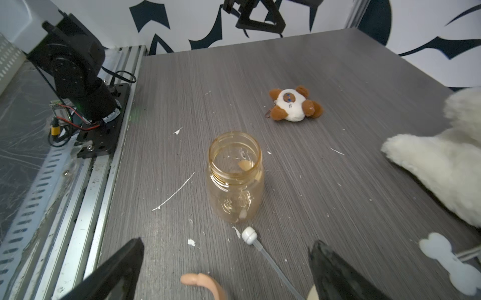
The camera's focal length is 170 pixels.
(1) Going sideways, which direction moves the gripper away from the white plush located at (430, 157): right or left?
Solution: left
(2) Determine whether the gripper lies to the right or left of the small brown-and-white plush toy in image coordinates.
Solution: left
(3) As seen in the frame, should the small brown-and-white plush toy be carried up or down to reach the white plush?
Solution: down
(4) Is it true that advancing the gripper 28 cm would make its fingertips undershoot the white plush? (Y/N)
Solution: N
